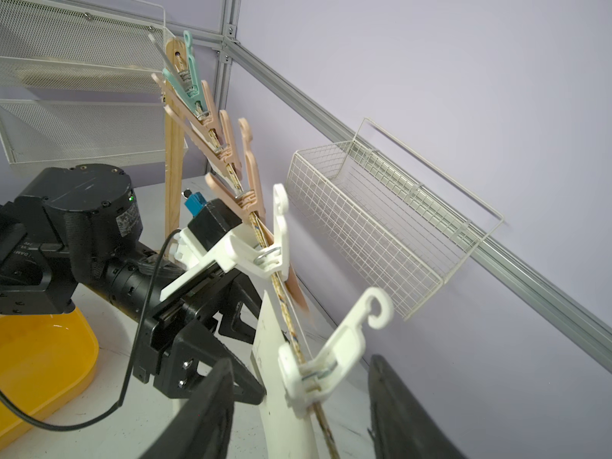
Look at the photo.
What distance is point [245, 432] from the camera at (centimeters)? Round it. 46 centimeters
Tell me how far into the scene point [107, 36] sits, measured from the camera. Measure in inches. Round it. 20 inches
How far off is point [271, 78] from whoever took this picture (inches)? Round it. 24 inches
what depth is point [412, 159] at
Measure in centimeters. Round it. 44 centimeters
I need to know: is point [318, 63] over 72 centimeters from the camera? nope
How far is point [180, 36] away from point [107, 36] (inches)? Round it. 6 inches
